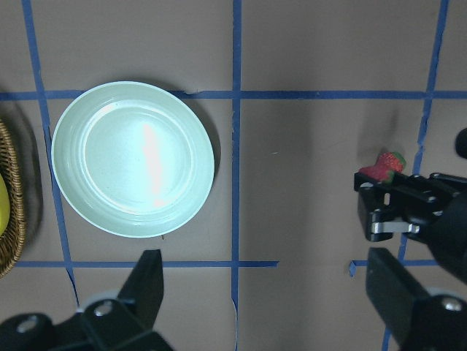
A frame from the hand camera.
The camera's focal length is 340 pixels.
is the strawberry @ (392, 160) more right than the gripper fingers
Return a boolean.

true

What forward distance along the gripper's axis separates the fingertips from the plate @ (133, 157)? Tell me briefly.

The plate @ (133, 157): 11.0 in.

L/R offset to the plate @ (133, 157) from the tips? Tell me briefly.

Roughly 6.0 in left for the plate @ (133, 157).

